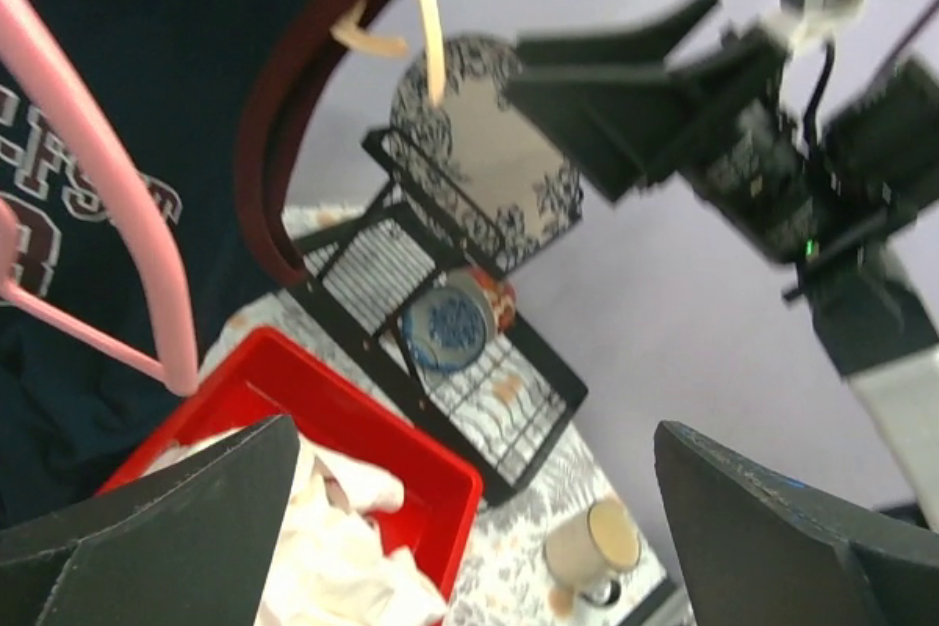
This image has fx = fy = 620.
The TCP must translate sideways to align with the navy sleeveless jersey, by 148 millimeters to the left.
The Euclidean distance from the gripper fingertips to the white cloth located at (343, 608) is 362 millimeters.
